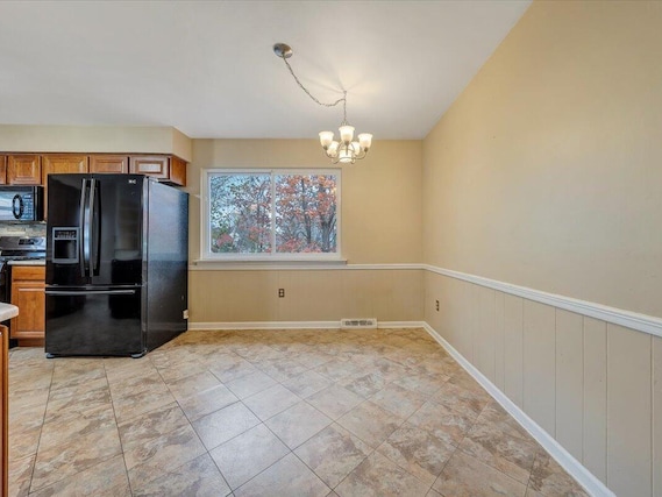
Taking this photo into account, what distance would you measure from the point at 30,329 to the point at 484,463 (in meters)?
4.36

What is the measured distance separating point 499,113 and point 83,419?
3.46m

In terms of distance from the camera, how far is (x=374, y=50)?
6.26ft

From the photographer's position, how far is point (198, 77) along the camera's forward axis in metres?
2.34

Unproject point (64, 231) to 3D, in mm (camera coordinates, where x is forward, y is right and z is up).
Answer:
(2804, -2580, 168)

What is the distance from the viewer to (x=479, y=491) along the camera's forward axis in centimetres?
120

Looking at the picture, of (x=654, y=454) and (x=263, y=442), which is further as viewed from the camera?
(x=263, y=442)

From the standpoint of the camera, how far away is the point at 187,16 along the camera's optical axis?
5.65 ft

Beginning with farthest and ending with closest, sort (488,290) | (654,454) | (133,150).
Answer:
(133,150) > (488,290) > (654,454)

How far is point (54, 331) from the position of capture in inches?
111

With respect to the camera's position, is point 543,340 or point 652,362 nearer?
point 652,362

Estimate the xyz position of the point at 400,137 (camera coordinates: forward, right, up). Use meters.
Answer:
(3.46, 0.93, 1.44)

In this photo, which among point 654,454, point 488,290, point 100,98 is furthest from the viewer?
point 100,98

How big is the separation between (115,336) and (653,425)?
382 cm

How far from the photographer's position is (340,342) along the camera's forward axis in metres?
3.04

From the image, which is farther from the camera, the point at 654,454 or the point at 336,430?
the point at 336,430

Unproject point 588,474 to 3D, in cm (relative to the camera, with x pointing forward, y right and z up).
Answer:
(117, 119, -104)

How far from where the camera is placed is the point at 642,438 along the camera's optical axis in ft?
3.16

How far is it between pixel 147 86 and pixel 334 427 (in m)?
3.12

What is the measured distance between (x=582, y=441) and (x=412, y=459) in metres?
0.81

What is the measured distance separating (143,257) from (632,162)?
360 cm

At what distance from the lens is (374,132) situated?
330cm

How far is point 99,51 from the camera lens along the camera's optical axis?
6.78 ft
